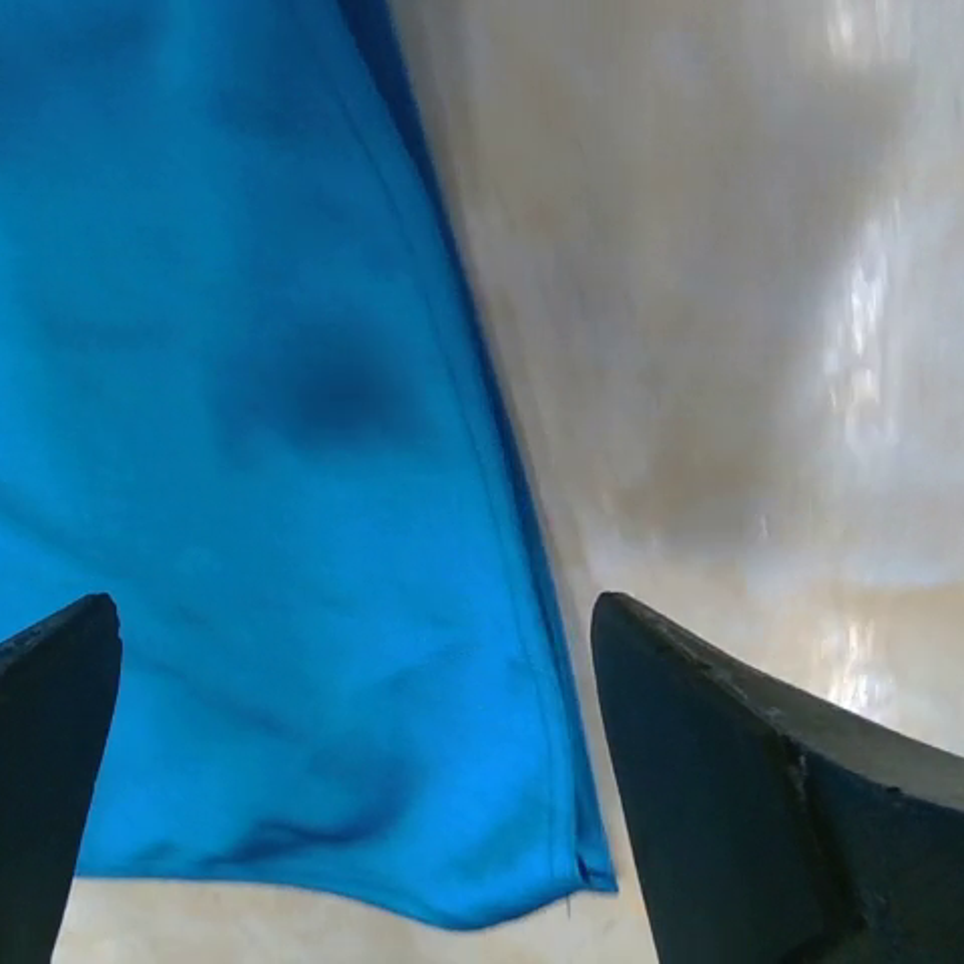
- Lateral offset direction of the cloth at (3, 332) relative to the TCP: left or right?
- left
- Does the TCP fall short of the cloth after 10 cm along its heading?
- no
